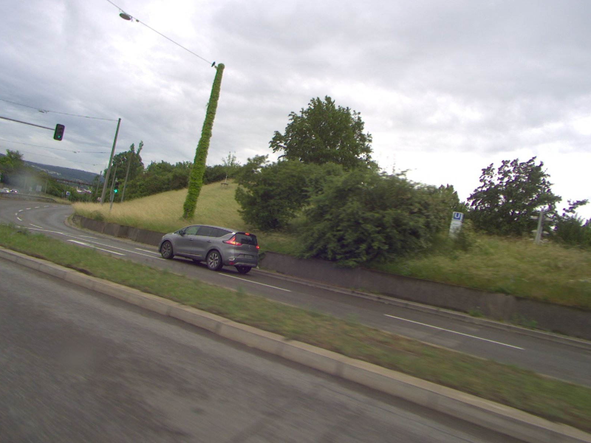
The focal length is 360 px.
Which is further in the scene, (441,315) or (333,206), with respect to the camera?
(333,206)

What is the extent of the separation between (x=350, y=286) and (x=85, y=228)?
24.4 meters

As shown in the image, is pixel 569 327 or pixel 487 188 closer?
pixel 569 327

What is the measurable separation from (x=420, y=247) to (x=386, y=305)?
5513 millimetres

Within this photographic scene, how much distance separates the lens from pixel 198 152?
23.4 meters

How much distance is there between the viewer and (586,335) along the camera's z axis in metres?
10.2

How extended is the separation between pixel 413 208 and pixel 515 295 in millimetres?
5020

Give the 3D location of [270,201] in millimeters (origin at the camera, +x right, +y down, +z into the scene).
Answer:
(-1295, -969, 18747)

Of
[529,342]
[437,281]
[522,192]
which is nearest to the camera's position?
[529,342]

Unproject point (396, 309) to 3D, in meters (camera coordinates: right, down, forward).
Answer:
(3.10, 2.62, 11.18)

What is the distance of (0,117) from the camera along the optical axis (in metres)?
22.1

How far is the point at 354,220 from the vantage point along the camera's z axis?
46.4 ft

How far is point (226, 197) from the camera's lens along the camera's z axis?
32033 mm

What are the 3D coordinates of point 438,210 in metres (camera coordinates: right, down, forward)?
(6.39, -0.45, 16.37)

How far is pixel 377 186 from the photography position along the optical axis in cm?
1455

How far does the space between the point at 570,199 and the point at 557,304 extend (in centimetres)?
3568

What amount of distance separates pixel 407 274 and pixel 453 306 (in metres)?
1.89

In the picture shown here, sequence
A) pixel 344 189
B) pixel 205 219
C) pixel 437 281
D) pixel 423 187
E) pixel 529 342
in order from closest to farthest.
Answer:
pixel 529 342 → pixel 437 281 → pixel 344 189 → pixel 423 187 → pixel 205 219

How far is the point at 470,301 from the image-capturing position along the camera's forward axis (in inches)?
471

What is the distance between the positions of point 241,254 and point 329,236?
360cm

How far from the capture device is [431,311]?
11.9 metres

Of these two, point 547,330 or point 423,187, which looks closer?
point 547,330

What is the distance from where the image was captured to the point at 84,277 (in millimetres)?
6823
